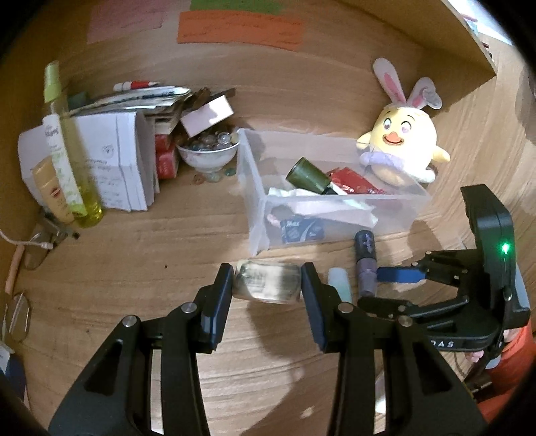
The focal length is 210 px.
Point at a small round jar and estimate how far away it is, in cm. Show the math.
Position in the image: (267, 282)
Endpoints: (265, 302), (269, 261)
Size in the image = sqrt((269 - 265)**2 + (302 - 261)**2) = 41 px
Physical size ~ 2.5 cm
Depth = focal length * physical size / size in the image = 210 * 2.5 / 41 = 12.8 cm
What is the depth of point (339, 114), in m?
0.38
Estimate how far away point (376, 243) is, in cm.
25.5
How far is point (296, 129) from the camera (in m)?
0.39
